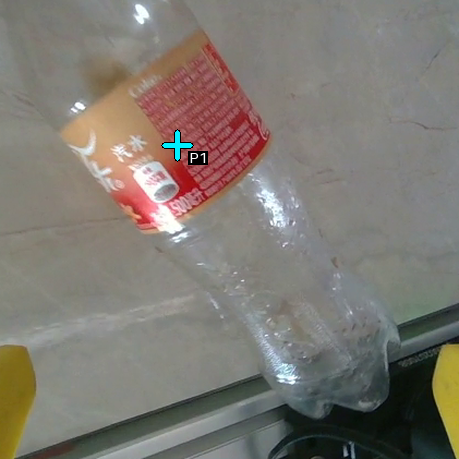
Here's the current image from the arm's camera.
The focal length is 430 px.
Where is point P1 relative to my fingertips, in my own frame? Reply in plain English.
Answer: Relative to the gripper's fingertips, point P1 is positioned 0.017 meters left, 0.032 meters up and 0.058 meters forward.
